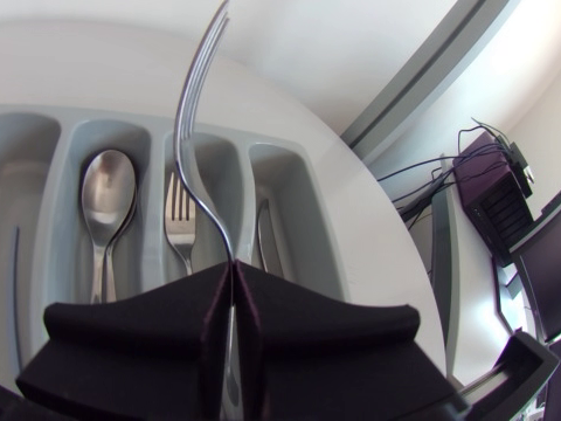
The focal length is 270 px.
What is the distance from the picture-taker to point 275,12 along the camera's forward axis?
393 mm

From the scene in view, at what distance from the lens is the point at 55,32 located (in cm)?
22.2

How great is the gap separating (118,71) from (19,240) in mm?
236

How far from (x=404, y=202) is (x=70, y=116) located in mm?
1040

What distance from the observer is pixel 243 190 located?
18.6 centimetres

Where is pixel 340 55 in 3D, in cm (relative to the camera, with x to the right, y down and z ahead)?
(14.8, -34.1, 51.5)

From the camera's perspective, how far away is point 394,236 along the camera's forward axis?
0.363 metres

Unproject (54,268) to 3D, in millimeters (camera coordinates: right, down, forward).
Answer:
(-114, 32, 98)

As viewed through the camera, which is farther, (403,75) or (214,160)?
(403,75)

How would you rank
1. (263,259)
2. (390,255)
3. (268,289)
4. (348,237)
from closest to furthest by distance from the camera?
(268,289), (263,259), (348,237), (390,255)

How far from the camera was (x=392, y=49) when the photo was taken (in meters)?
0.518

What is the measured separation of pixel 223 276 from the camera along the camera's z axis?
2.96 inches

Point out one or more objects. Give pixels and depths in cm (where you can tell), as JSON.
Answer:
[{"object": "spoon", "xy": [106, 193], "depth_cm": 15.6}, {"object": "fork", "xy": [186, 108]}]

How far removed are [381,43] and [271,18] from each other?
10.74 inches

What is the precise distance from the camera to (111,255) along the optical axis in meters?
0.154

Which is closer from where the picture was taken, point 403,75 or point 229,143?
point 229,143

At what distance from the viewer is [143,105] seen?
0.244 meters

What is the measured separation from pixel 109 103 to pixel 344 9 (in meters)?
0.468
